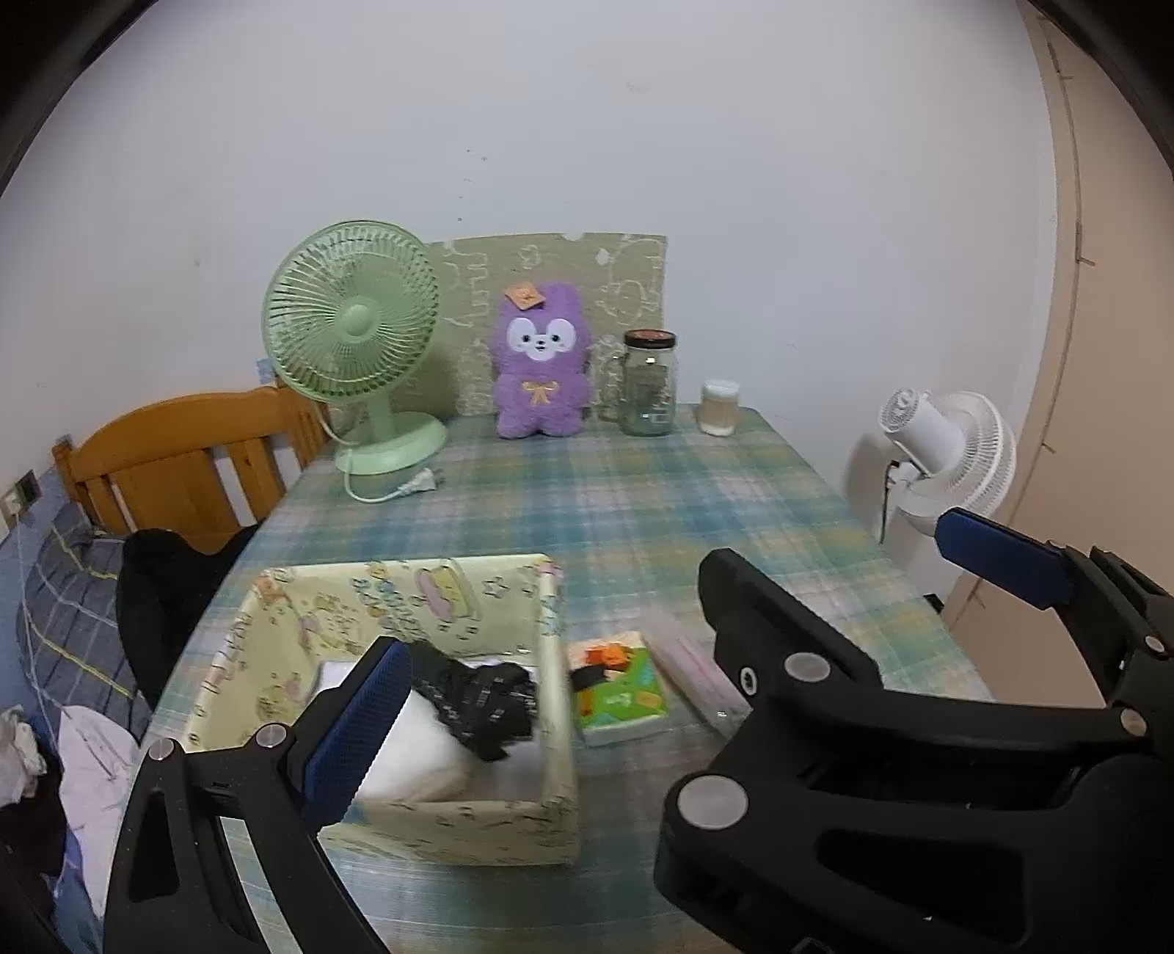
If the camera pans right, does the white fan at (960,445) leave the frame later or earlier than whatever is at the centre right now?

later

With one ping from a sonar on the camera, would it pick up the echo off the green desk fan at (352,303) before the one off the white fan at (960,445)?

yes

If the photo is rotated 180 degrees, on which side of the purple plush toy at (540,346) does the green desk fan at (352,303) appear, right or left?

right

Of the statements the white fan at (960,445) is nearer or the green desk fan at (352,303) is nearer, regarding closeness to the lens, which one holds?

the green desk fan is nearer

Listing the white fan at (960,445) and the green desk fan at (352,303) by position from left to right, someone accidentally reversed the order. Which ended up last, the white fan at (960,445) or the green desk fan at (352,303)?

the green desk fan

